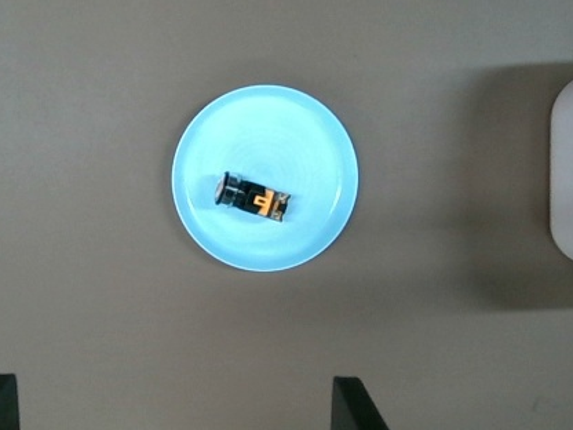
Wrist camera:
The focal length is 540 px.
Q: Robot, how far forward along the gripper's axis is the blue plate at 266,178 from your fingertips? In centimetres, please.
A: 39.1 cm from the fingertips.
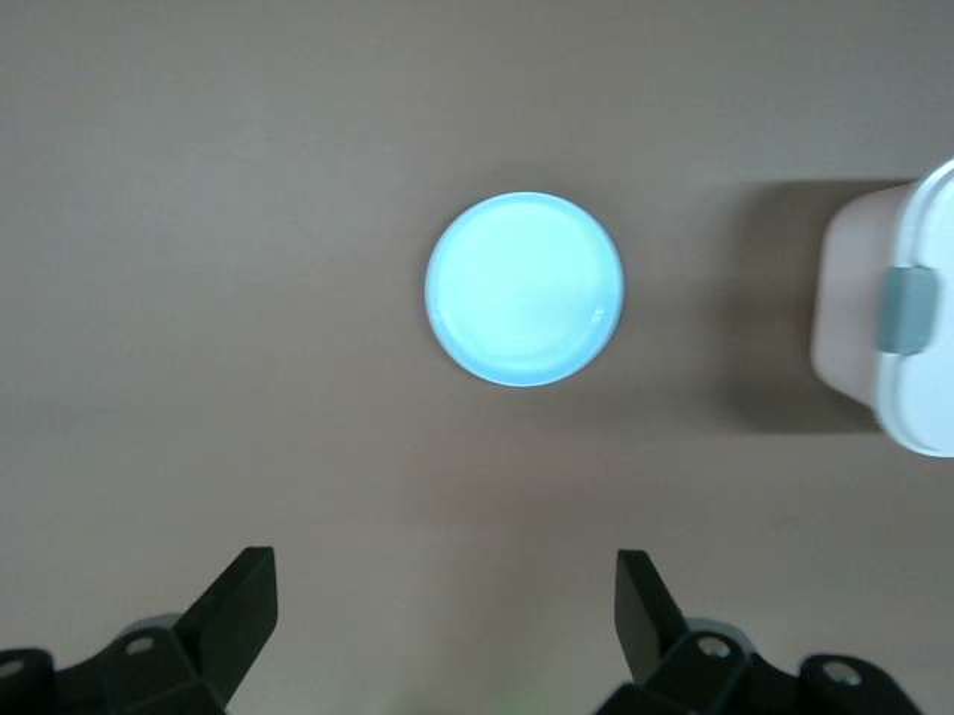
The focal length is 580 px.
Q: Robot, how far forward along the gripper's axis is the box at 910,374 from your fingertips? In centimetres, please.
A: 27.9 cm from the fingertips.
